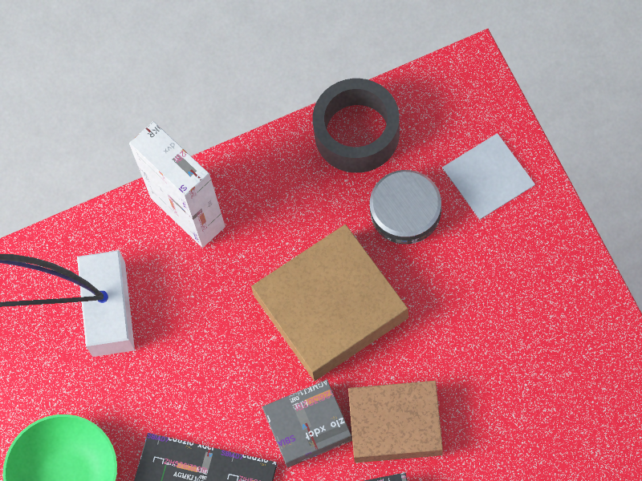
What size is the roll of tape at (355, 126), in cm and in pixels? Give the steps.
True size ≈ 11.3 cm
Edge pixels: (355, 78), (355, 172)
Size in the image = 172 - 78 = 94 px
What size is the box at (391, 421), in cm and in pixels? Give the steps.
True size ≈ 9.9 cm
Edge pixels: (351, 425), (439, 418)
Size in the image = sqrt((439 - 351)^2 + (425 - 418)^2) = 88 px
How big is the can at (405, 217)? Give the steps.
True size ≈ 8.8 cm
Edge pixels: (405, 170), (405, 244)
Size in the image = 244 - 170 = 74 px
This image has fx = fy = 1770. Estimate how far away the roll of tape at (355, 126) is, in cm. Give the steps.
Depth = focal length * true size / size in the image = 1770 * 11.3 / 94 = 212.8 cm
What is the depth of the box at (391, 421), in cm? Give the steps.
Depth = focal length * true size / size in the image = 1770 * 9.9 / 88 = 199.1 cm
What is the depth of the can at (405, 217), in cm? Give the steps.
Depth = focal length * true size / size in the image = 1770 * 8.8 / 74 = 210.5 cm
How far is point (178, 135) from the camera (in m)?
3.121
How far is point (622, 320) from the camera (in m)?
2.069
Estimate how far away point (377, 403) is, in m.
2.020
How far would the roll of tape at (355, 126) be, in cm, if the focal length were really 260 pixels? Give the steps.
Depth = focal length * true size / size in the image = 260 * 11.3 / 94 = 31.3 cm
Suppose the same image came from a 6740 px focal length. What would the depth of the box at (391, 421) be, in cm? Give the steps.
Depth = focal length * true size / size in the image = 6740 * 9.9 / 88 = 758.2 cm
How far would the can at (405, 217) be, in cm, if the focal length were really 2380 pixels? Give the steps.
Depth = focal length * true size / size in the image = 2380 * 8.8 / 74 = 283.0 cm
